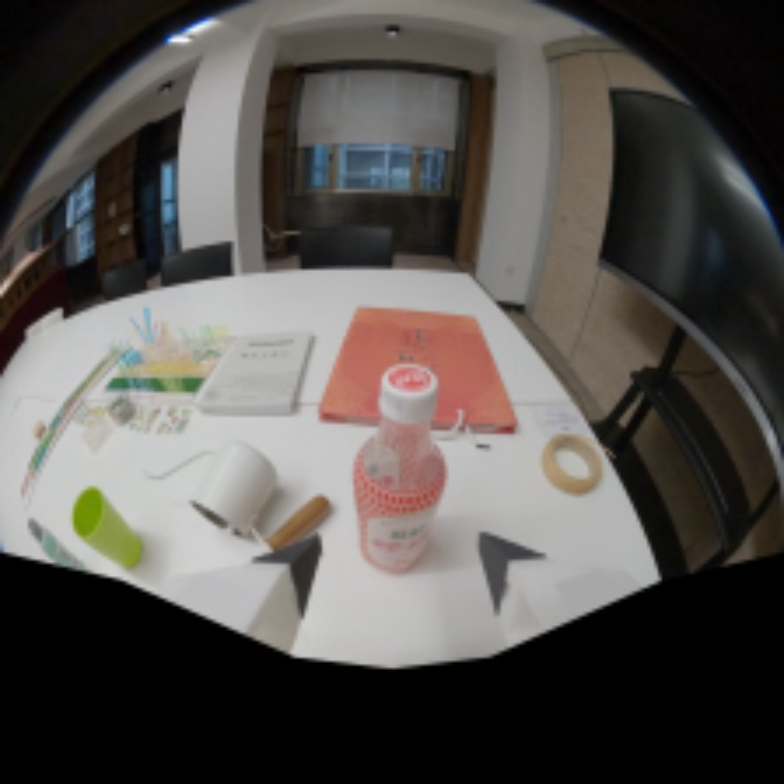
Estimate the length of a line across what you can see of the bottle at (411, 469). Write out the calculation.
Real size ≈ 5.8 cm
Opposite edges: (355, 469), (446, 469)
Size in the image = 446 − 355 = 91 px
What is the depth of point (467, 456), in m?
0.405
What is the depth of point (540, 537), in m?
0.305
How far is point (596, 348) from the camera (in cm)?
170.0
